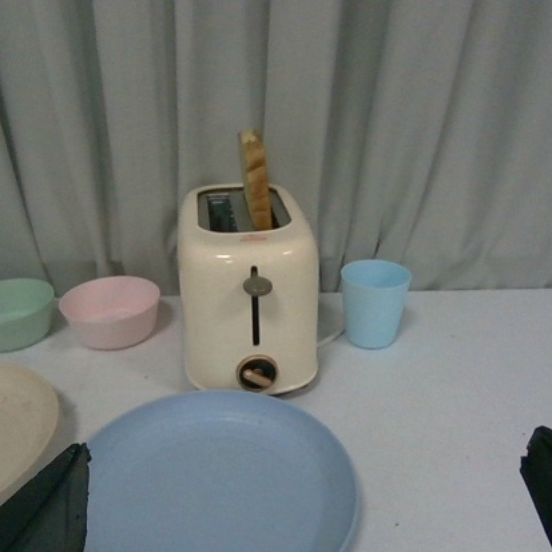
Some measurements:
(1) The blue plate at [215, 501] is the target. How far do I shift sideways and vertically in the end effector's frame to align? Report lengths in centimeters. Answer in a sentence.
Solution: The alignment correction needed for the blue plate at [215, 501] in the gripper frame is 3 centimetres left and 26 centimetres down.
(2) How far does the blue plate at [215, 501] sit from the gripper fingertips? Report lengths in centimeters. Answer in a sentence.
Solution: The fingertips are 34 centimetres from the blue plate at [215, 501].
